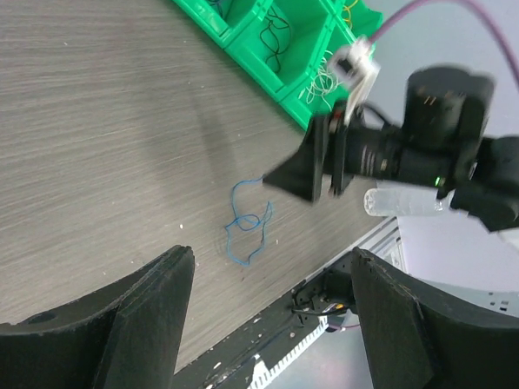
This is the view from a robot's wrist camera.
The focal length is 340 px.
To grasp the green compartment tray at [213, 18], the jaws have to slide left.
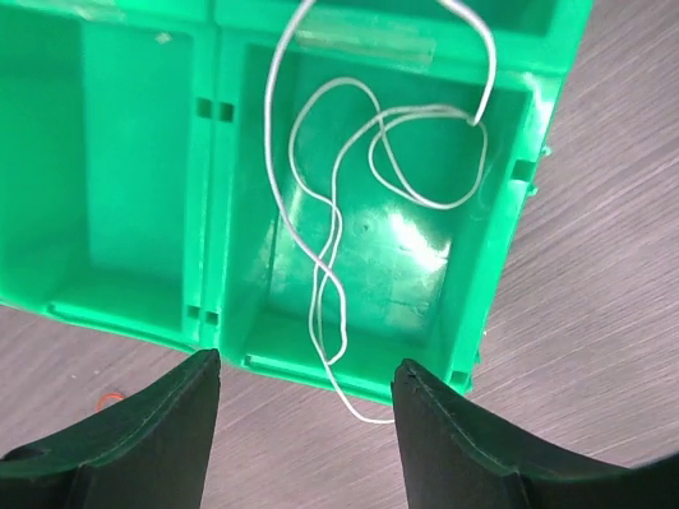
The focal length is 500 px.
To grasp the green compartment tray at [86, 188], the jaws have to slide left.
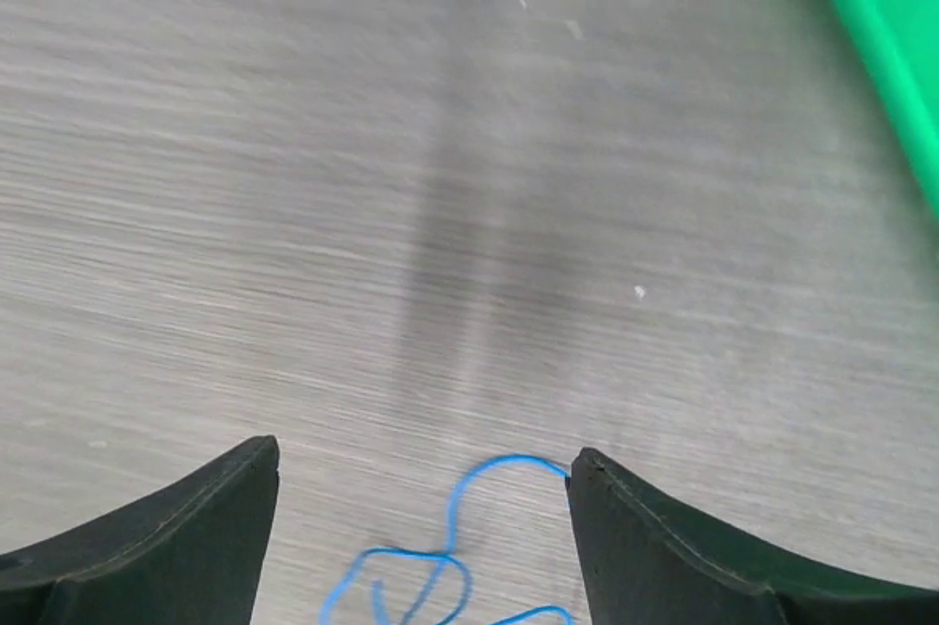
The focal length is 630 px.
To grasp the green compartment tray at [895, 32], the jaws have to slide right.
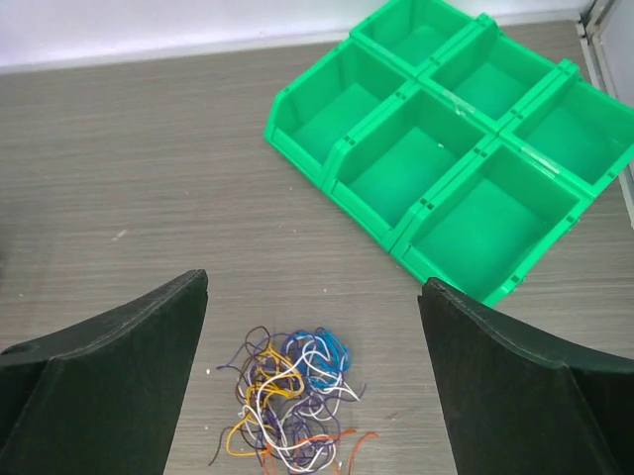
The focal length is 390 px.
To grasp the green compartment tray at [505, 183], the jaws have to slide right.
